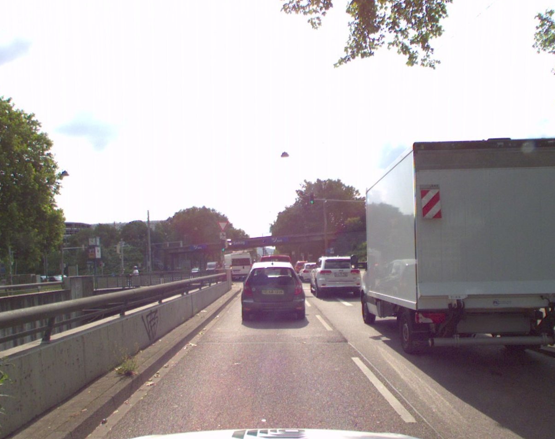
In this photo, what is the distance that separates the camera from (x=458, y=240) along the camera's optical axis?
6604 mm

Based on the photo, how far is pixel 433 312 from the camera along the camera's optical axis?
652 cm

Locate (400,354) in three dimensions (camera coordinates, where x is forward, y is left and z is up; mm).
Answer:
(7237, -2008, -2193)

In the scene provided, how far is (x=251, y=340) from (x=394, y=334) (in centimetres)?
272

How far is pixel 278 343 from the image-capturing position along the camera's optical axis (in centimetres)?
851

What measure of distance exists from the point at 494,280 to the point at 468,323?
783 mm

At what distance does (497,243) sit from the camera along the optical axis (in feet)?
21.6

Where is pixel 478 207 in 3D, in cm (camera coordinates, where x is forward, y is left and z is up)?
(667, -291, 15)

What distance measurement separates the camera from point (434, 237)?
6621 mm

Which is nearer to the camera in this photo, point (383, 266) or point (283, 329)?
point (383, 266)

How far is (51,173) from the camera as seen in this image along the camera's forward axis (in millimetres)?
39014

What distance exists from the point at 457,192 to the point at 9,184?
3633 cm

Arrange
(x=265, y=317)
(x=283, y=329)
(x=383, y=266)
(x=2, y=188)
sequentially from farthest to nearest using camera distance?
(x=2, y=188), (x=265, y=317), (x=283, y=329), (x=383, y=266)

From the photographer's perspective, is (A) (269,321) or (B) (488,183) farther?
(A) (269,321)

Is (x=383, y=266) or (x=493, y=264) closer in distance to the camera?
(x=493, y=264)

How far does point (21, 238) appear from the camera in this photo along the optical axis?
34576mm

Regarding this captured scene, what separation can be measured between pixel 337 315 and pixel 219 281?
29.1 ft

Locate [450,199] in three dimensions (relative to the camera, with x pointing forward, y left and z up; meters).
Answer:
(6.68, -2.52, 0.27)

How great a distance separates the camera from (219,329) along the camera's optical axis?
10.3m

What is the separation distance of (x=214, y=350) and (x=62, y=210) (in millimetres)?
36215

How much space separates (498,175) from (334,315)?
23.6ft

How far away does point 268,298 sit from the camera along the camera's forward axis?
39.8 feet

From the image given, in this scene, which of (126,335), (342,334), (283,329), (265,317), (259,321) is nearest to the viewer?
(126,335)
